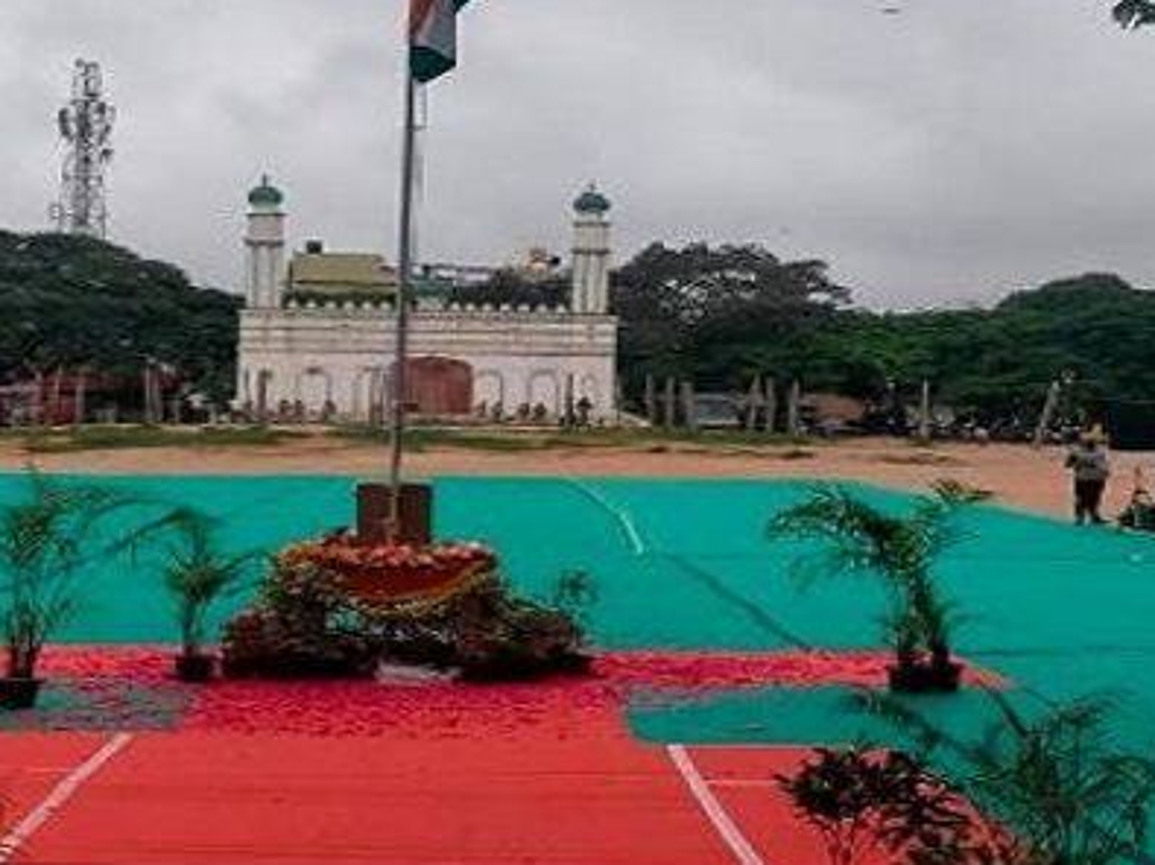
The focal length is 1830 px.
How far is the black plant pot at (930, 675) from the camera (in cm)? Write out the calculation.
Edges: (888, 677), (962, 677)
Real span ≈ 38.5 cm
Span in pixels = 962 − 888 = 74 px
Depth = focal length × real span / span in pixels = 1830 × 38.5 / 74 = 952.1 cm
